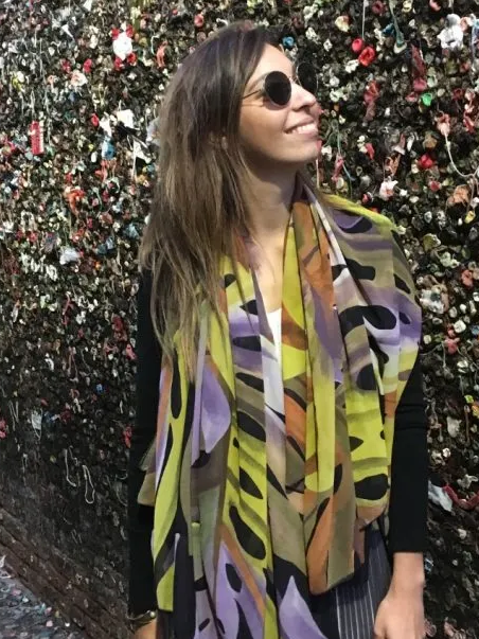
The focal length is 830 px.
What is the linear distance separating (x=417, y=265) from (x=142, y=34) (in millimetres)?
1323

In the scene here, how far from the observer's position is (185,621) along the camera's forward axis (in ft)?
4.79

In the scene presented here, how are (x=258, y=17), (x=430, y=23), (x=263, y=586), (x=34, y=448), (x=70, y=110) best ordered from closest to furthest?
(x=263, y=586)
(x=430, y=23)
(x=258, y=17)
(x=70, y=110)
(x=34, y=448)

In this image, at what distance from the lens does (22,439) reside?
3916 millimetres

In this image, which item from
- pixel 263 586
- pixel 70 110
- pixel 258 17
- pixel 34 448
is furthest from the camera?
pixel 34 448

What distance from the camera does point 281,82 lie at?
142 cm

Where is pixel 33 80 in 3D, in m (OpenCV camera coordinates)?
(-0.83, -0.96, 3.33)

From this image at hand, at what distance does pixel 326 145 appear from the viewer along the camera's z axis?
82.2 inches

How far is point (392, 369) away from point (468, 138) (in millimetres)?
593

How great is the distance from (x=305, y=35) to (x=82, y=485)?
213 cm

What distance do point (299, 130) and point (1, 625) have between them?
3001 millimetres

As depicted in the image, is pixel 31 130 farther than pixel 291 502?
Yes

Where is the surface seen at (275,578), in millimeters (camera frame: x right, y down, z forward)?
(61, 436, 1407)

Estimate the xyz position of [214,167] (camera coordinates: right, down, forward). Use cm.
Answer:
(-4, -27, 148)

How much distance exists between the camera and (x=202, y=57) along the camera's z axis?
1.50 m

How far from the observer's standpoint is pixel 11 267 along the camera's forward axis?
3769mm

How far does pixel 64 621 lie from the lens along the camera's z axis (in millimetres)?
3640

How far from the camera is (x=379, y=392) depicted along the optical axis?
1.45 metres

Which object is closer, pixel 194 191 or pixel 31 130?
pixel 194 191

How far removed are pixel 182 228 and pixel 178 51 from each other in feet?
4.01

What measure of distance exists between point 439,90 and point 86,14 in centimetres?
163

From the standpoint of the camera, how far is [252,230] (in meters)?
1.54

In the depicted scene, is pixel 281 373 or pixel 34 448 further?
pixel 34 448
